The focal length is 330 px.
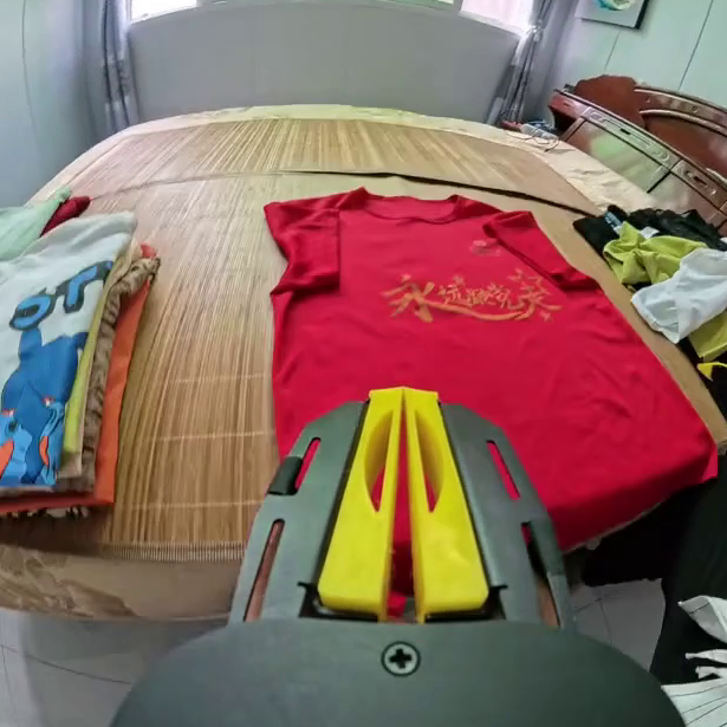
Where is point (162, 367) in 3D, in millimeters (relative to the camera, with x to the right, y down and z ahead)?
(-283, -1, 425)

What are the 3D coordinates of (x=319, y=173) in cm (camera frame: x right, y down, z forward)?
(-13.3, -54.3, 87.5)

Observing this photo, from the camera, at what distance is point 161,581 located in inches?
11.14

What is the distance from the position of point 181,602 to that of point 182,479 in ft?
0.53

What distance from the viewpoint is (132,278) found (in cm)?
44.9

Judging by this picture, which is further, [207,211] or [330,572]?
[207,211]

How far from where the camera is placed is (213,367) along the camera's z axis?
43.1cm

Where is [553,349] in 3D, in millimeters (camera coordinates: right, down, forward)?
(323, -30, 511)

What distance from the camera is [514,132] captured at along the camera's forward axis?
1689 millimetres

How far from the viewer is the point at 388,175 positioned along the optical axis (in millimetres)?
901

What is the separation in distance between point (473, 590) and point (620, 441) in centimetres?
50.2

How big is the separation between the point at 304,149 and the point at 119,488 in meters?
1.11

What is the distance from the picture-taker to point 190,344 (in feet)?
1.49

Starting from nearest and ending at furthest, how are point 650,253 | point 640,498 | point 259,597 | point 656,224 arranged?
1. point 259,597
2. point 640,498
3. point 650,253
4. point 656,224

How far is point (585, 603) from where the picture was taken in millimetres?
746

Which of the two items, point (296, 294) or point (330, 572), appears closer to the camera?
point (330, 572)

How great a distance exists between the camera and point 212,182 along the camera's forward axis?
80.6 centimetres

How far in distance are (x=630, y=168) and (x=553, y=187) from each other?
0.78 metres

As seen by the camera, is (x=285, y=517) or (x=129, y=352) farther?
(x=129, y=352)

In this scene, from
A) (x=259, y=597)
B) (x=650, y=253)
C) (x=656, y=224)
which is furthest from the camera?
(x=656, y=224)

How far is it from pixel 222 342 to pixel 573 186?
5.122 ft

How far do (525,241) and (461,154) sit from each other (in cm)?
68.6

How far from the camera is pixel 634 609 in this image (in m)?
0.70
